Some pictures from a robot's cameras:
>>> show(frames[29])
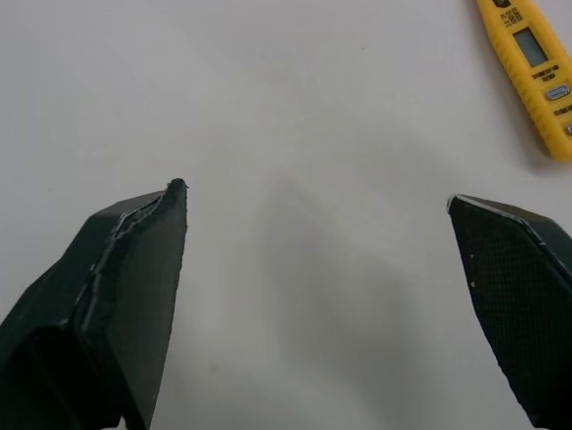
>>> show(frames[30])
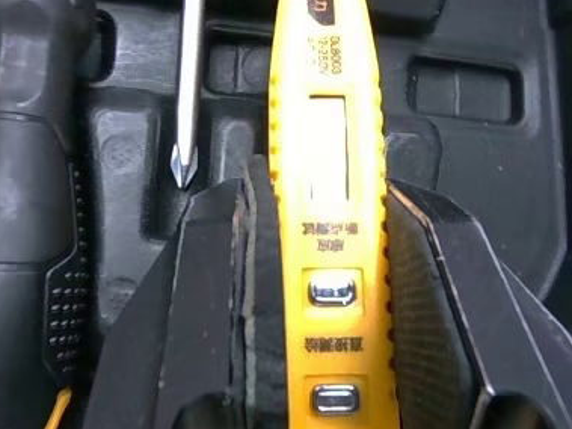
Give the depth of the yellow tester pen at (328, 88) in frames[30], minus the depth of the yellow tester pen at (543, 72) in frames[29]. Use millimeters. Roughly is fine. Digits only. -40
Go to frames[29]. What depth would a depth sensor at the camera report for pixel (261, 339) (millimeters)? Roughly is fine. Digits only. 116
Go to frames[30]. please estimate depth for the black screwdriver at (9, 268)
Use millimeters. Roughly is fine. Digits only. 89
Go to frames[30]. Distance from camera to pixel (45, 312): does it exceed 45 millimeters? Yes
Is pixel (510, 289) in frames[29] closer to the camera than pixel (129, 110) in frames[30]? Yes
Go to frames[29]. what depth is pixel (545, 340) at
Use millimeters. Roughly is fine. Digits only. 63
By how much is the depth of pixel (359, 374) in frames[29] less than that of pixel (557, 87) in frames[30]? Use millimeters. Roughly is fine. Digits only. 22
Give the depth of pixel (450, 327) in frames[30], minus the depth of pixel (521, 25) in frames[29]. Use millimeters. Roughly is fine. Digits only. -80
